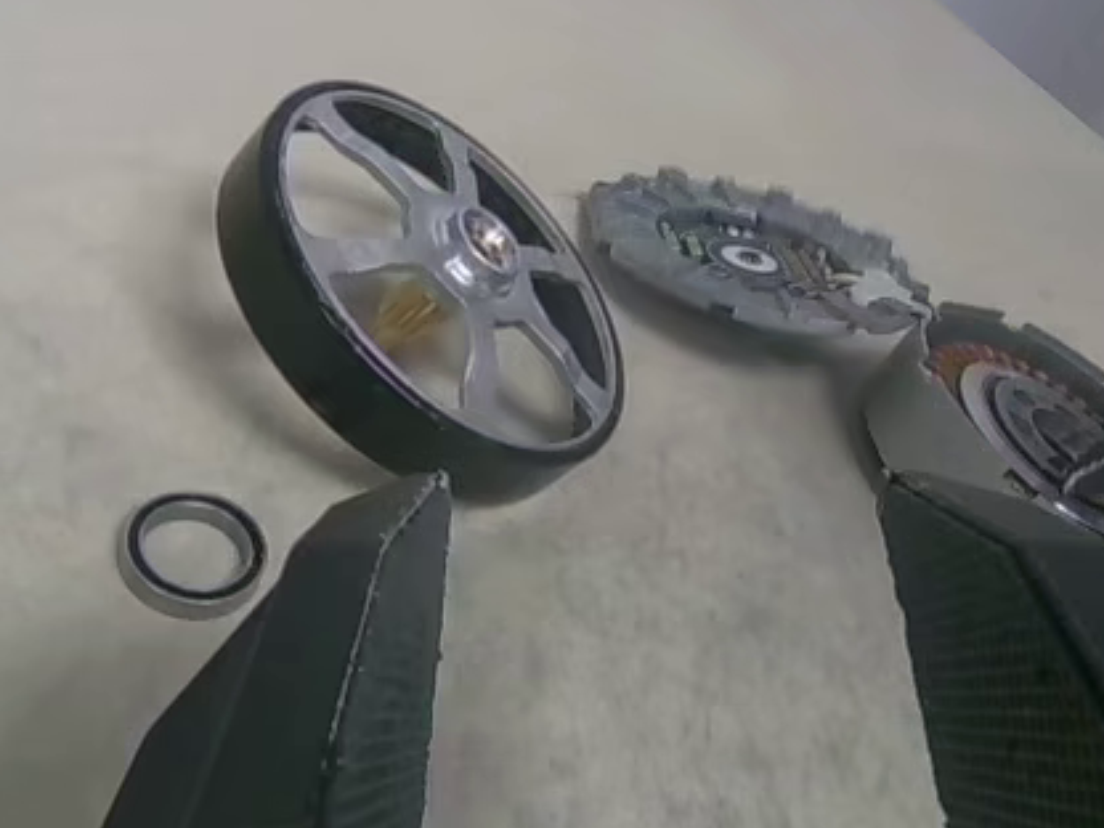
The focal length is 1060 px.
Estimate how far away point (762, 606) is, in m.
0.20
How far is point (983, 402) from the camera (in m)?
0.25
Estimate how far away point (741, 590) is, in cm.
20.1
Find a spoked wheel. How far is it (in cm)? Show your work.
Pixel: (471, 264)
Endpoints: (262, 128), (573, 462)
Apparent size = √((573 - 262)² + (462 - 128)²) = 456 px
True size ≈ 7.6 cm
Depth = focal length × true size / apparent size = 1060 × 7.6 / 456 = 17.7 cm
